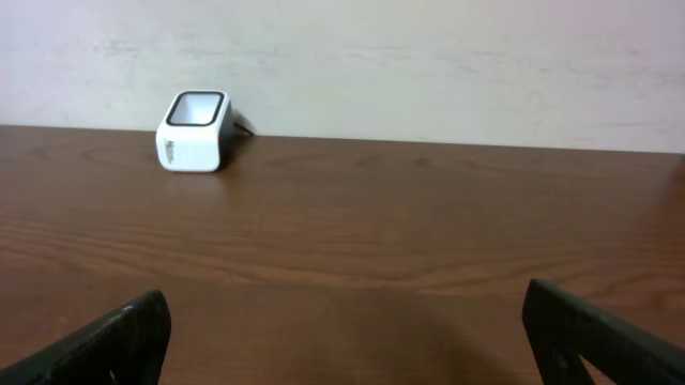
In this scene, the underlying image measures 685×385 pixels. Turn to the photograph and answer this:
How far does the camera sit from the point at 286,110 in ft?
1.948

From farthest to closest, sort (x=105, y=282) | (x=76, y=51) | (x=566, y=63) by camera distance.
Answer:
(x=76, y=51) → (x=566, y=63) → (x=105, y=282)

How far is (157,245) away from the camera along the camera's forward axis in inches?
14.29

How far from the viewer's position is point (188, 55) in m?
0.557

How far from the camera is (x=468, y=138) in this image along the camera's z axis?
0.598 m

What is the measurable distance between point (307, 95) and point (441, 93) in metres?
0.219

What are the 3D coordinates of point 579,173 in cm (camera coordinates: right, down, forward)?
(36.0, -2.6, 51.7)

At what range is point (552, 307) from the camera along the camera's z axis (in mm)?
82

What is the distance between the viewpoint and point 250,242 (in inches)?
14.59

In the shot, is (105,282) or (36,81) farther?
(36,81)

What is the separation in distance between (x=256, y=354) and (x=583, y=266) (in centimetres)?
32.4

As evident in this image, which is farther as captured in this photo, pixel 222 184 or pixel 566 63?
pixel 566 63

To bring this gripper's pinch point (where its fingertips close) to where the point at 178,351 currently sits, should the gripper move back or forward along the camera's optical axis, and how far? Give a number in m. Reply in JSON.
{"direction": "forward", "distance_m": 0.167}

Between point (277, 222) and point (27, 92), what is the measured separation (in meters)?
0.563

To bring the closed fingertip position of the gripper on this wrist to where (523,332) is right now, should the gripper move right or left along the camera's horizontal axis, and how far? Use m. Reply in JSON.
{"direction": "right", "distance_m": 0.151}

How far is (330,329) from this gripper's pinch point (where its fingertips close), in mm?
201

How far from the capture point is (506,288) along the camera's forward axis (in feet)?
1.055

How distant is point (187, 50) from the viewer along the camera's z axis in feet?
1.818

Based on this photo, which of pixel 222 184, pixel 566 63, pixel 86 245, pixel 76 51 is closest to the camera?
pixel 86 245

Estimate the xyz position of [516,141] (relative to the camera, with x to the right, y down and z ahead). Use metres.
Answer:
(0.305, -0.085, 0.596)

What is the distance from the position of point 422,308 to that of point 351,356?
0.078m

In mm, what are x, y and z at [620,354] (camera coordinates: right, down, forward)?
(51, 30, 63)

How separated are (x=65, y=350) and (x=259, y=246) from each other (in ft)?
0.995

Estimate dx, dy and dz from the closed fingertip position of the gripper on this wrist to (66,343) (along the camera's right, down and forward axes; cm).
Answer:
(-5.4, -0.5, -2.7)

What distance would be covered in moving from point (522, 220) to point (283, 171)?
1.054 feet

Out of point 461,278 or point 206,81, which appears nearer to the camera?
point 461,278

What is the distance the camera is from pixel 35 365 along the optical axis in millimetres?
62
